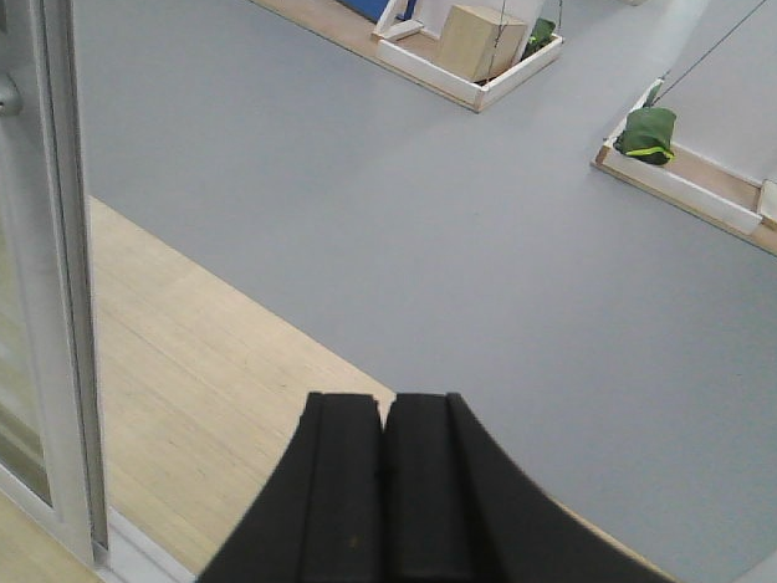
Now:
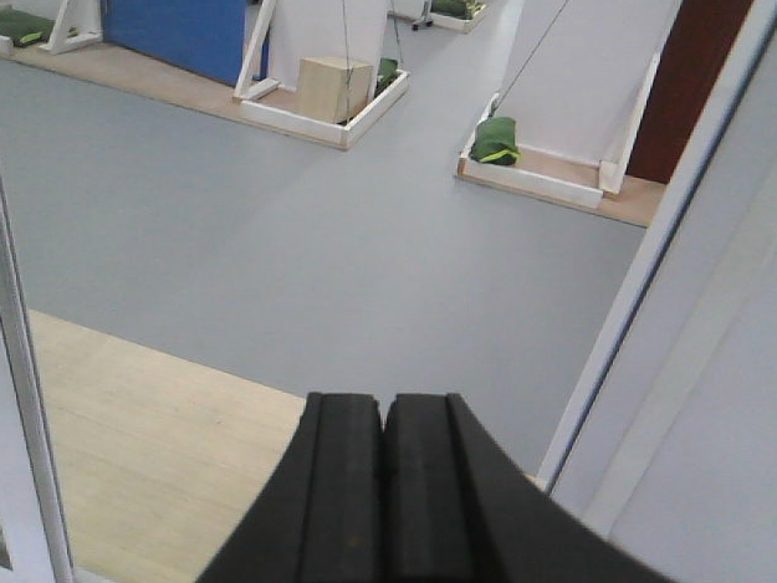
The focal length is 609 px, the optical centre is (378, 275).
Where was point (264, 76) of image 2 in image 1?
[408, 16]
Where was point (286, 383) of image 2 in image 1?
[360, 359]
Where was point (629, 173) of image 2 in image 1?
out of view
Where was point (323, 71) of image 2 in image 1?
[473, 22]
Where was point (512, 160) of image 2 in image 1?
[663, 161]
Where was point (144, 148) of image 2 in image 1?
[273, 72]
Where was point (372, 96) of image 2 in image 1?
[519, 58]
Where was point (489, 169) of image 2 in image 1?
[633, 165]
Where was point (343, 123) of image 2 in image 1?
[482, 83]
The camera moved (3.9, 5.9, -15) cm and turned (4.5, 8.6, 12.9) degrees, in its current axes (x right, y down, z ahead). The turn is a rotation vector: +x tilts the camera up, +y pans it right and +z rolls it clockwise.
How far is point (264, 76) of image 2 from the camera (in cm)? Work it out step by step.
Match in image 1: (408, 16)
Lens distortion: small
Corrected for the turn = (408, 16) rotated by (-4.5, -8.6, -12.9) degrees = (265, 78)
Shift in y = 78 - 76 = 2 px, too small to triangulate
Depth by eye ~ 332.9 cm
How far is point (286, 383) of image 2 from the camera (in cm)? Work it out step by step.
Match in image 1: (360, 359)
Lens distortion: small
Corrected for the turn = (360, 359) rotated by (-4.5, -8.6, -12.9) degrees = (293, 422)
Shift in y = 422 - 383 = 39 px
Pixels from centre = 422 - 275 = 147 px
Depth = (focal length * move down - pixels from centre * move ahead) / shift = (609 * 5.9 - 147 * (-15)) / 39 = (3593.1 - (-2205)) / 39 = 5798.1 / 39 = 148.7 cm
